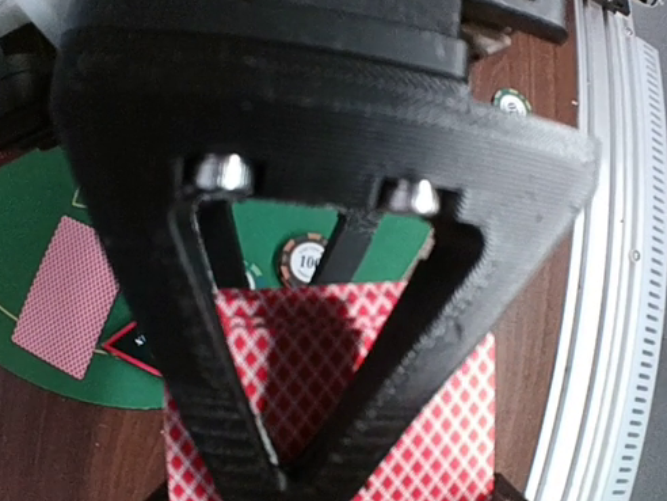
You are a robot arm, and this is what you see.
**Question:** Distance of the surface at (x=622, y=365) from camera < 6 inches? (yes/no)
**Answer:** no

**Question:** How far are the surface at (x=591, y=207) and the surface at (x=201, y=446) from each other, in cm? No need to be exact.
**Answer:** around 40 centimeters

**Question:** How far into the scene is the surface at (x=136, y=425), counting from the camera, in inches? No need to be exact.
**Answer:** around 11 inches

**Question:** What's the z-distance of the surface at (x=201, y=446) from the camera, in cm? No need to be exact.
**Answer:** around 6 centimeters

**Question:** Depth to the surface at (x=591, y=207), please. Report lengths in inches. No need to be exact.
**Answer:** around 14 inches

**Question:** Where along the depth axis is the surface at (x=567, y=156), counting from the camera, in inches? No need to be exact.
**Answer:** around 2 inches

